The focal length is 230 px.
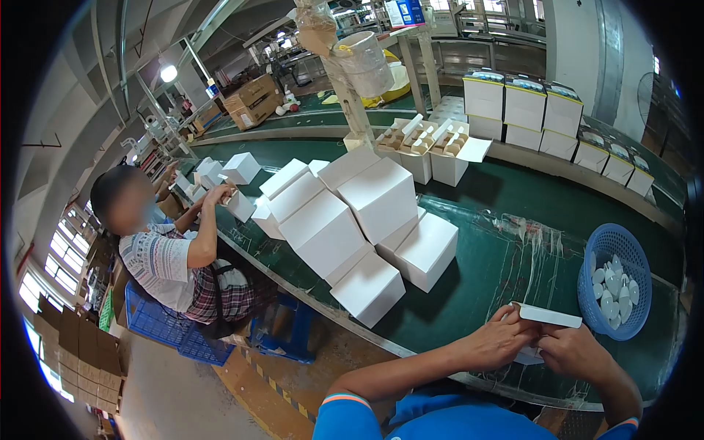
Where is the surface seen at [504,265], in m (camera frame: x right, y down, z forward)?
(0.346, 0.097, 0.442)

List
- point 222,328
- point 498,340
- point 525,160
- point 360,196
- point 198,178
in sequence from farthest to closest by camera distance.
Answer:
point 198,178 > point 222,328 > point 525,160 > point 360,196 > point 498,340

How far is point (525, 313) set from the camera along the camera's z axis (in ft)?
0.75

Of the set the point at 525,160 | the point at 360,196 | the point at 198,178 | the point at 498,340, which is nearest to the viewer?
the point at 498,340

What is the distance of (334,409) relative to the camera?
0.24 m

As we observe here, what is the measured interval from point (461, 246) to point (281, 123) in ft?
5.55

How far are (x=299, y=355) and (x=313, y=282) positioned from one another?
0.82m

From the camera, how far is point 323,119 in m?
1.25

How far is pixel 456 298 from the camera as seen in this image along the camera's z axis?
441 mm

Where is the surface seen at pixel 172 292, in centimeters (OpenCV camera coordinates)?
(-60.2, 22.1, 52.2)

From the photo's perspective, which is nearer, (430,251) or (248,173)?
(430,251)

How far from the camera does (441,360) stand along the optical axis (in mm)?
264

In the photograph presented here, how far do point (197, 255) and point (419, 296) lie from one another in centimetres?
57.1

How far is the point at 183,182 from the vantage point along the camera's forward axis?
4.383 ft

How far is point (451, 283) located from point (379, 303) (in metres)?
0.17

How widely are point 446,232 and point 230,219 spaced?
874mm

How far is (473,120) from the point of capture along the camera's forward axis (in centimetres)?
60.4

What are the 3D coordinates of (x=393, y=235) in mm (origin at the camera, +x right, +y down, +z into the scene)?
(72, 23, 454)

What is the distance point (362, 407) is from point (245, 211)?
849 mm

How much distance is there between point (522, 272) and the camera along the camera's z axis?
41.7cm

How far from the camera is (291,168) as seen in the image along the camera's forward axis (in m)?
0.52

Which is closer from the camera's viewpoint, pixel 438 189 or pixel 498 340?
pixel 498 340

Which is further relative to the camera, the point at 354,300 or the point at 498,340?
the point at 354,300
